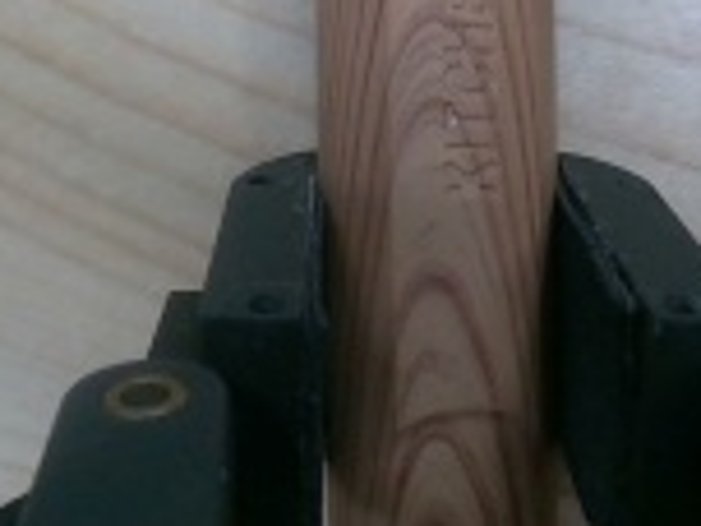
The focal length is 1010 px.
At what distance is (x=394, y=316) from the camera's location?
0.087 meters

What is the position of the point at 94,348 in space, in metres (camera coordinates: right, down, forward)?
(-0.030, 0.010, 0.120)

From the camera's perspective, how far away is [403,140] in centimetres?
8.6

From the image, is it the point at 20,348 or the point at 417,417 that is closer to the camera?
the point at 417,417

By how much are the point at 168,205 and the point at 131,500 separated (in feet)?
0.195

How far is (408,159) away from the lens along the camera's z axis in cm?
8.6

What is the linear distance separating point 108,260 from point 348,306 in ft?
0.135

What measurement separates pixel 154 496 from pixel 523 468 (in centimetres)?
3.7

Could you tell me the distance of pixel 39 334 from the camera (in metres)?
0.120

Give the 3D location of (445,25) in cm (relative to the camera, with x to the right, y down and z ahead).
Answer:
(0.8, -2.0, 8.5)

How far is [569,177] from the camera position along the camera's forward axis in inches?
3.78

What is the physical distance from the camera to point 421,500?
3.43 inches

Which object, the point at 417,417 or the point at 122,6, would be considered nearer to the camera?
the point at 417,417

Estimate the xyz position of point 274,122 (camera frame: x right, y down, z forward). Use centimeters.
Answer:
(-0.9, -1.6, 11.5)

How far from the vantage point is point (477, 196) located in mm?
86

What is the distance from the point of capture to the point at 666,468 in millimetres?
76

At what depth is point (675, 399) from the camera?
74 mm

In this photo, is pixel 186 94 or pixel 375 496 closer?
pixel 375 496

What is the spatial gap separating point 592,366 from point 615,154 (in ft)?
0.114

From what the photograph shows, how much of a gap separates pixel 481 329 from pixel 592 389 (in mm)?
10
